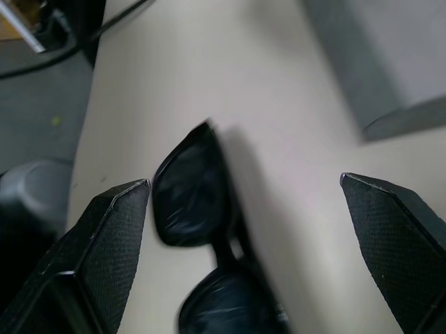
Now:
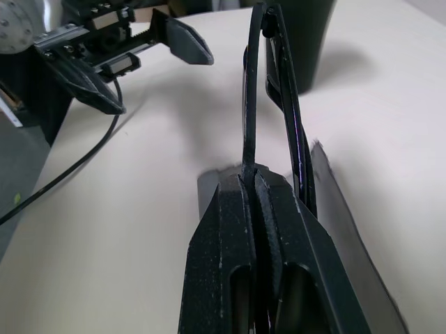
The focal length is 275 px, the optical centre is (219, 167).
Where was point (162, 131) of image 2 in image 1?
out of view
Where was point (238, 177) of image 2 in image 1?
on the gripper
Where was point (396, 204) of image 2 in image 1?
out of view
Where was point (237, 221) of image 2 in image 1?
on the gripper
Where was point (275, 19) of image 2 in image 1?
moved
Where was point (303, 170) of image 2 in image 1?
on the gripper
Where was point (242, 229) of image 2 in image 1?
on the gripper
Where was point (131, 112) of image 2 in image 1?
out of view
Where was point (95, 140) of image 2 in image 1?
out of view
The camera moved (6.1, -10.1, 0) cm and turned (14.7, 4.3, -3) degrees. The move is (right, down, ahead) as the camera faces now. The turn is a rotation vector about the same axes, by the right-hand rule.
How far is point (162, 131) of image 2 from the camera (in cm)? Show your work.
Same point in image 1: out of view, so can't triangulate
Depth ≈ 31.9 cm
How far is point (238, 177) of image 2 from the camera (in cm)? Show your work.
Same point in image 1: it moves with the camera, so can't triangulate
Depth ≈ 8.7 cm
